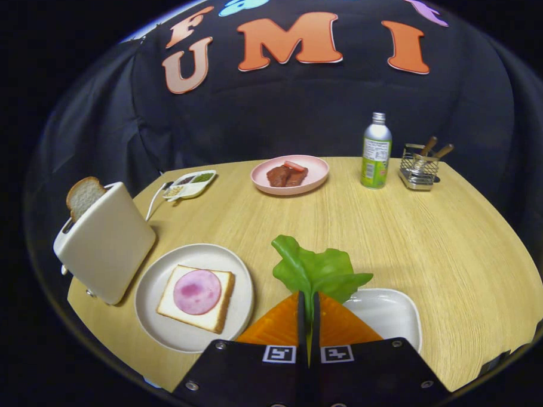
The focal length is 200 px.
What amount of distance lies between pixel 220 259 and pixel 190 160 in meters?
0.822

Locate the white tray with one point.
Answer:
(394, 313)

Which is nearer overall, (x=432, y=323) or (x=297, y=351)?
(x=297, y=351)

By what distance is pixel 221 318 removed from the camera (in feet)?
0.651

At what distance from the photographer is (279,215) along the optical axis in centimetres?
39.6

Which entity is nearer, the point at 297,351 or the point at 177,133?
the point at 297,351

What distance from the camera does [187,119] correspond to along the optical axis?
796 millimetres

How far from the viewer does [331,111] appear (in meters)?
0.594

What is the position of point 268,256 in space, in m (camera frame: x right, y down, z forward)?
(-0.007, 0.097, 0.303)

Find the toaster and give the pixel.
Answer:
(104,245)

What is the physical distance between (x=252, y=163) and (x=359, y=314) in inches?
24.78

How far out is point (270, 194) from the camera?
0.473 metres

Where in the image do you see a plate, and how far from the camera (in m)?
[161, 302], 0.217 m

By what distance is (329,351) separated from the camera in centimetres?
5.6

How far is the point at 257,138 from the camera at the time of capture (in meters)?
0.751

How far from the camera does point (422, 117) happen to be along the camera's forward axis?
0.470 meters

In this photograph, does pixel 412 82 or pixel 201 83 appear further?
pixel 201 83

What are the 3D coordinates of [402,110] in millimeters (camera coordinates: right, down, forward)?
(425, -386, 487)

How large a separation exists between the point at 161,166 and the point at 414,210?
1224 mm

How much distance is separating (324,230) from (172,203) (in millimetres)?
439
